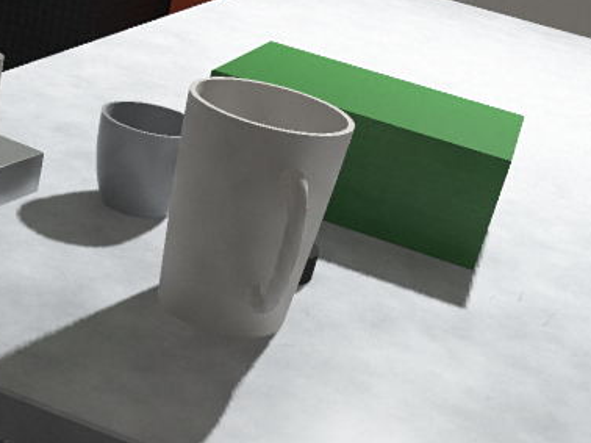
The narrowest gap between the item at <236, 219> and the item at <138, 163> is 7 cm.
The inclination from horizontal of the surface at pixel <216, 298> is 85 deg.
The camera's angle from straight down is 70 deg.
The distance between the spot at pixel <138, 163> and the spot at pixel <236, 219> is 16 cm.
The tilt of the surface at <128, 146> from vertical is 2 deg.
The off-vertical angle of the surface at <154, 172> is 7 deg.
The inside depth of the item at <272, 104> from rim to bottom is 13 cm.
